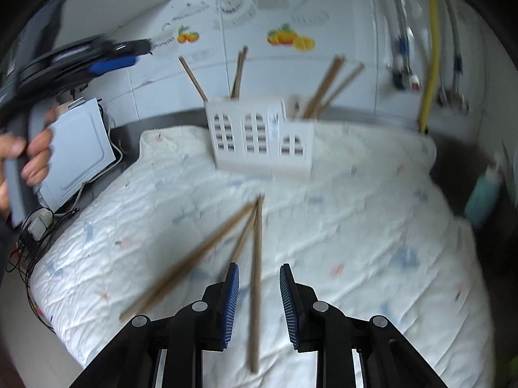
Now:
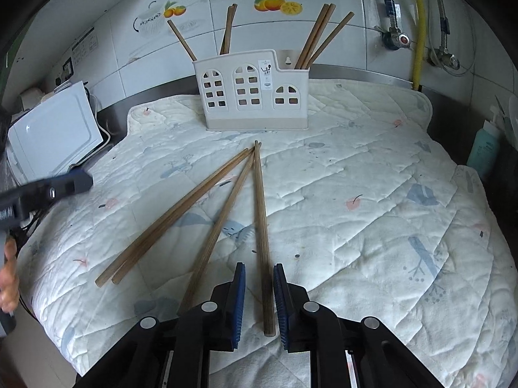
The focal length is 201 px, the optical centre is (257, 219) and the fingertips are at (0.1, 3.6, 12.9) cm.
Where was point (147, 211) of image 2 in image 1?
[160, 257]
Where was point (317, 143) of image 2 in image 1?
[316, 198]
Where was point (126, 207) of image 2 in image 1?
[142, 250]
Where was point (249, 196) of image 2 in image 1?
[249, 257]
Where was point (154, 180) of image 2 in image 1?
[166, 225]
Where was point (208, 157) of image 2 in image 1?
[215, 206]
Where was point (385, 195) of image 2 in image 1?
[369, 261]
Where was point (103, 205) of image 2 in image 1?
[119, 242]
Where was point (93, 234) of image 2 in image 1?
[111, 270]
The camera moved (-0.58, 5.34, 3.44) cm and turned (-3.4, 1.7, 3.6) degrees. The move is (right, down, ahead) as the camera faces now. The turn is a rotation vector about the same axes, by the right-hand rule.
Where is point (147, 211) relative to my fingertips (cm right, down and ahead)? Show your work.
Same point in image 1: (160, 257)
Lens distortion: too large to triangulate
Estimated depth: about 19.9 cm
Right of the camera: about -12.1 cm
Down from the camera: about -0.9 cm
From the fingertips = (right, down, depth) - fingertips = (-12.1, -0.9, 19.9) - (0.1, 3.6, 12.9) = (-12.2, -4.5, 7.0) cm
Is that point where the fingertips would close? no
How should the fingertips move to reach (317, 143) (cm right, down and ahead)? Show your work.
Same point in image 1: (316, 198)
Lens distortion: too large to triangulate
Estimated depth: about 27.1 cm
Right of the camera: about 8.8 cm
Down from the camera: about -11.2 cm
From the fingertips = (right, down, depth) - fingertips = (8.8, -11.2, 27.1) - (0.1, 3.6, 12.9) = (8.7, -14.8, 14.2) cm
Is that point where the fingertips would close? no
